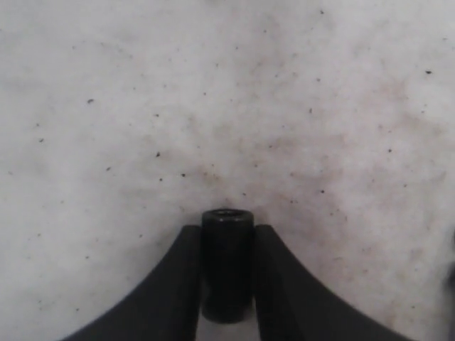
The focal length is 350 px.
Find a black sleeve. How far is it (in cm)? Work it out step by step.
Position in the image: (227, 270)
Opposite edges: (227, 209), (227, 323)
Apparent size = 323 − 209 = 114 px
True size ≈ 3.4 cm
Depth = focal length × true size ÷ apparent size = 350 × 3.4 ÷ 114 = 10.4 cm
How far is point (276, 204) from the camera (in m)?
0.126
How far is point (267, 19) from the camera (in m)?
0.123
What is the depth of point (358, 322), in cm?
6.5
